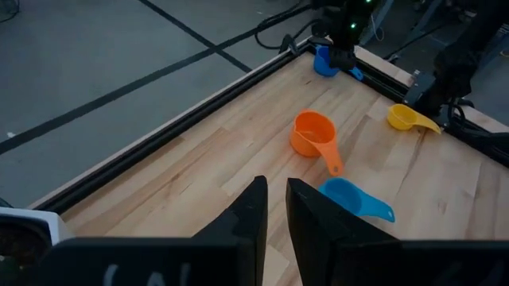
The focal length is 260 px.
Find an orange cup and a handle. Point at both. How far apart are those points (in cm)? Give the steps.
Orange cup: at (319, 125), depth ≈ 52.0 cm
Handle: at (328, 149), depth ≈ 46.8 cm
Gap in the image plane ≈ 4.7 cm
Depth gap = 52.0 - 46.8 = 5.2 cm
Distance = √(gap in the image plane² + depth gap²) = √(4.7² + 5.2²) = 7.0 cm
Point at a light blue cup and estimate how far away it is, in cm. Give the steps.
Location: (363, 205)
Edges: (325, 182), (392, 222)
Size in the image = √((392 - 325)² + (222 - 182)²) = 78 px
Physical size ≈ 12.9 cm
Distance = focal length × physical size / size in the image = 260 × 12.9 / 78 = 43.0 cm
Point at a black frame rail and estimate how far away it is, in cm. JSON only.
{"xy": [382, 83], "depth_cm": 71.8}
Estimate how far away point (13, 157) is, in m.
1.238
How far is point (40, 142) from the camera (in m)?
1.316
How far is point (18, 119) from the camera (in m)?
1.373
